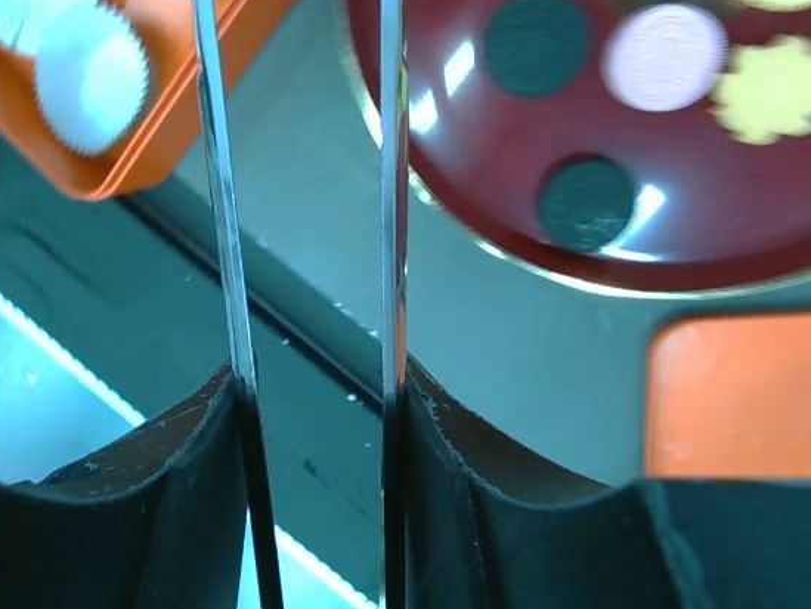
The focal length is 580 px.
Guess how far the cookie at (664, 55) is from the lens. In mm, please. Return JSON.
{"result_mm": 255}
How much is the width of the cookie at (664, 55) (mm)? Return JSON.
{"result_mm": 49}
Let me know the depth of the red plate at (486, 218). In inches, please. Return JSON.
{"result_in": 11.7}
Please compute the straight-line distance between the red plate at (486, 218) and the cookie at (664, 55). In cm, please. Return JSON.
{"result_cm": 10.6}
